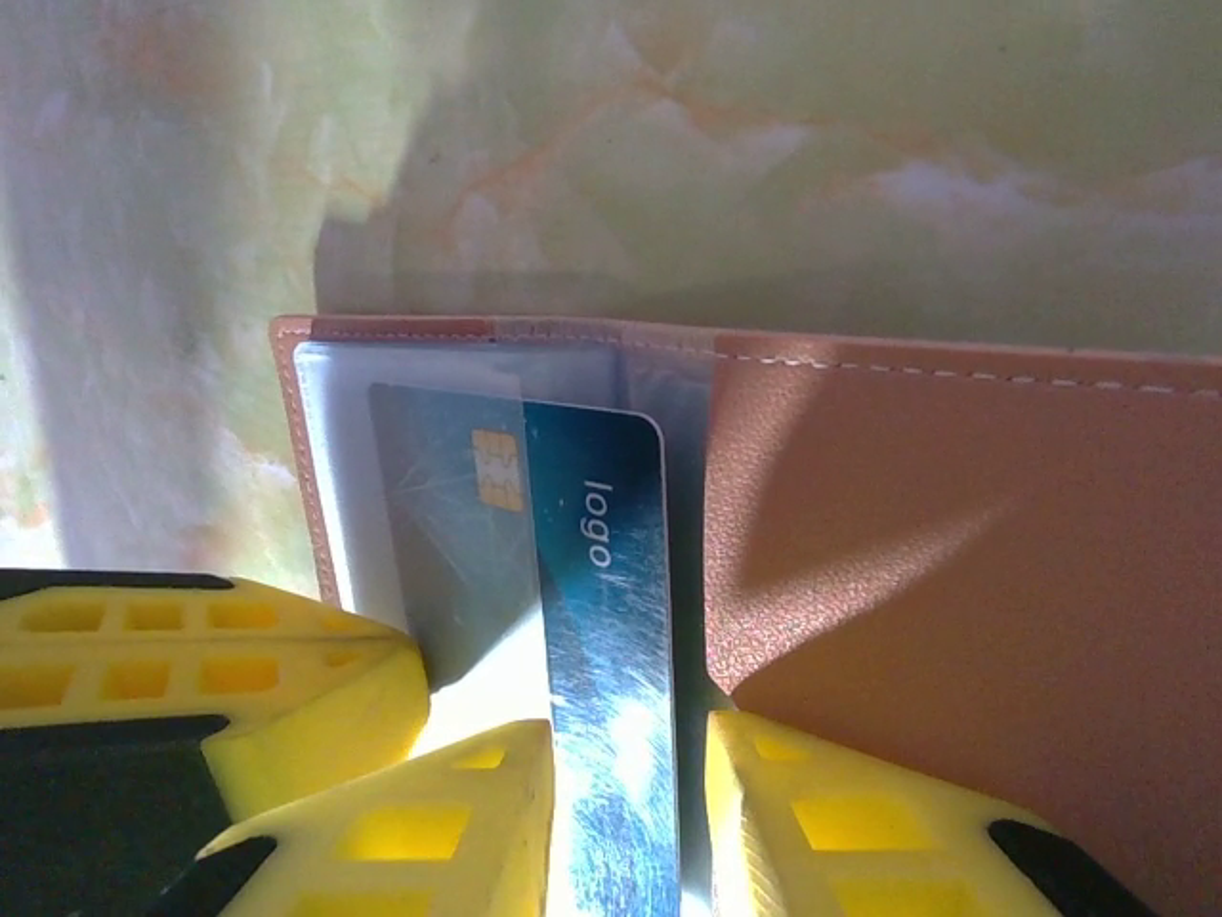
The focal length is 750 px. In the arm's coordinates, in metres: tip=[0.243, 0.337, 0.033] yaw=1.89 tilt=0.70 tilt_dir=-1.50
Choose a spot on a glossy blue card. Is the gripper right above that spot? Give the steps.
Glossy blue card: at (602, 574)
Spot straight below the gripper: (666, 721)
Error right in the image ≈ -0.010 m
Error up in the image ≈ 0.019 m
Image right, in the arm's axes = (cos(yaw), sin(yaw)) = (cos(1.89), sin(1.89)) = (-0.314, 0.949)
Image up, in the arm's axes = (-sin(yaw), cos(yaw)) = (-0.949, -0.314)
Move = error right * image right + error up * image up = -0.010 * (-0.314, 0.949) + 0.019 * (-0.949, -0.314) = (-0.015, -0.015) m
Goal = tip + move = (0.243, 0.337) + (-0.015, -0.015) = (0.228, 0.322) m
Length of the move = sqrt((-0.015)^2 + (-0.015)^2) = 0.021 m
Lined up (within 0.02 m)? 0.021 >= 0.02, so no
